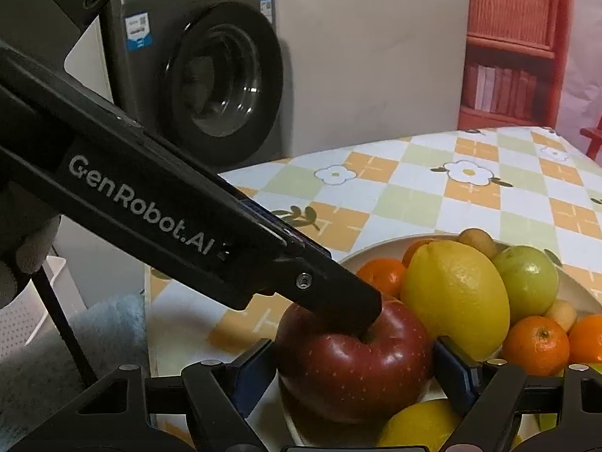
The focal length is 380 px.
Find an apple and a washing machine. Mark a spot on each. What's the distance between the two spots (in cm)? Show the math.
Apple: at (351, 380), depth: about 11.4 cm
Washing machine: at (192, 47), depth: about 73.8 cm
Offset in the image plane: about 66.8 cm
Depth offset = 73.8 - 11.4 = 62.4 cm
Straight-line distance = sqrt(offset in the image plane^2 + depth offset^2) = sqrt(66.8^2 + 62.4^2) = 91.4 cm
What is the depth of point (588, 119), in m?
0.65
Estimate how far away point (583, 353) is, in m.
0.17
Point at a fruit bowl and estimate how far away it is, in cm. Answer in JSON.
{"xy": [309, 429], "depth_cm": 15.0}
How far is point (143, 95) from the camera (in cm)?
70.1
